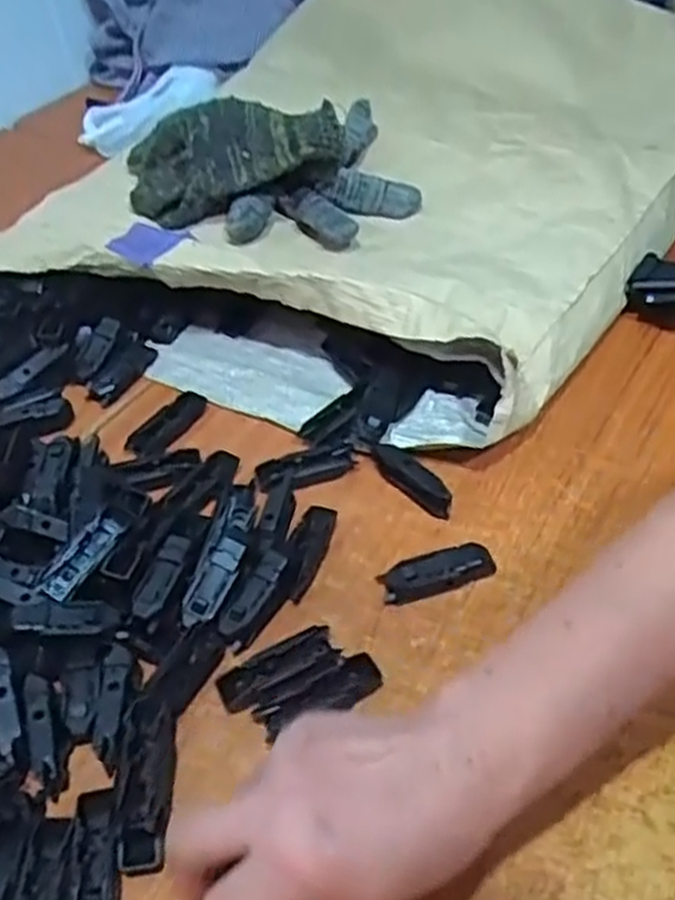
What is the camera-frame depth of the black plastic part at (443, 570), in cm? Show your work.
Edge pixels: (383, 588), (492, 557)
Real size across the view ≈ 6.6 cm
Size in pixels = √((492 − 383)² + (588 − 557)²) = 113 px
Focal length ≈ 830 px
Depth = focal length × real size ÷ size in pixels = 830 × 6.6 ÷ 113 = 48.5 cm
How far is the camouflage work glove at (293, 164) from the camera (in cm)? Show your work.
Edge pixels: (131, 190), (422, 197)
Real size across the view ≈ 23.9 cm
Size in pixels = √((422 − 131)² + (197 − 190)²) = 291 px
Depth = focal length × real size ÷ size in pixels = 830 × 23.9 ÷ 291 = 68.2 cm
